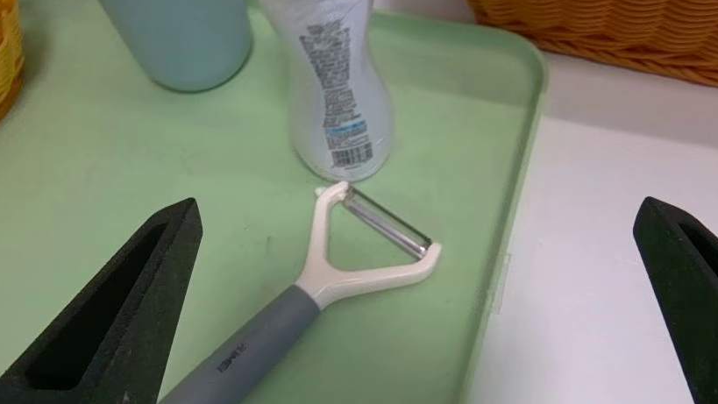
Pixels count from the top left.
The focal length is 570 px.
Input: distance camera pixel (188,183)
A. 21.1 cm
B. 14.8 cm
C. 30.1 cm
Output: C
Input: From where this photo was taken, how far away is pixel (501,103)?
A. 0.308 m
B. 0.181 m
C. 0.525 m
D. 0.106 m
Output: A
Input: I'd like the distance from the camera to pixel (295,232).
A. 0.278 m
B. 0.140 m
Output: A
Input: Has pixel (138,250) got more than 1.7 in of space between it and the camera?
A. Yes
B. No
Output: A
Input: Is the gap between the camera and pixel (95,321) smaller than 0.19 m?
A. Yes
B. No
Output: A
